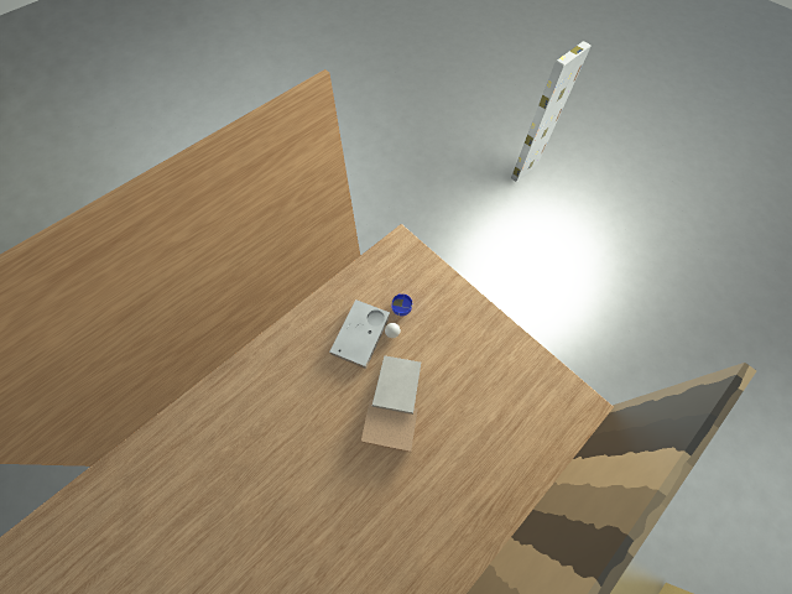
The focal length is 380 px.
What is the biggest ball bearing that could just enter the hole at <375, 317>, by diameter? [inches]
2.0 inches
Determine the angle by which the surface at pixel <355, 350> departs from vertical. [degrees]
90°
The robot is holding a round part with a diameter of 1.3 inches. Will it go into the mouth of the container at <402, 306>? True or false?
true
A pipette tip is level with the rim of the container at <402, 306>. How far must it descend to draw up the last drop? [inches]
0.8 inches
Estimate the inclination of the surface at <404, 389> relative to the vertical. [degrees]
71°
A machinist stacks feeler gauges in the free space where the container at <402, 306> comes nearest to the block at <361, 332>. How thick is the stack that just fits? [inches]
0.6 inches
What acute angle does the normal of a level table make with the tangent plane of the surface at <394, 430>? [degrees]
90°
